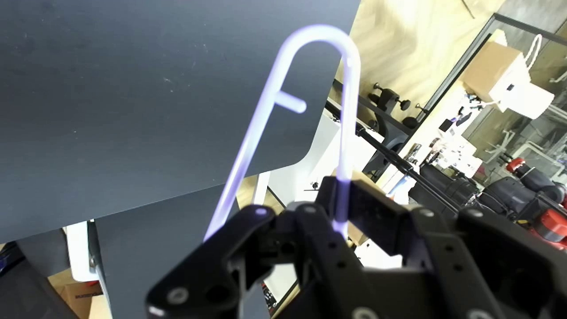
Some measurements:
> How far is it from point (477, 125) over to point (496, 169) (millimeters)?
That's roughly 899 millimeters.
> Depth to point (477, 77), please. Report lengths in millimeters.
It's 1432 millimeters away.
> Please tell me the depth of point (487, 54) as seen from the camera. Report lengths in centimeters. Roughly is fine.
Looks like 140 centimeters.
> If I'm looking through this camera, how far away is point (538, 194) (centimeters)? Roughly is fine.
Around 181 centimeters.
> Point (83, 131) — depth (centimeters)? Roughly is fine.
Looks like 55 centimeters.
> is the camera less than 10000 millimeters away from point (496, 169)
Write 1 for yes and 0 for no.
1
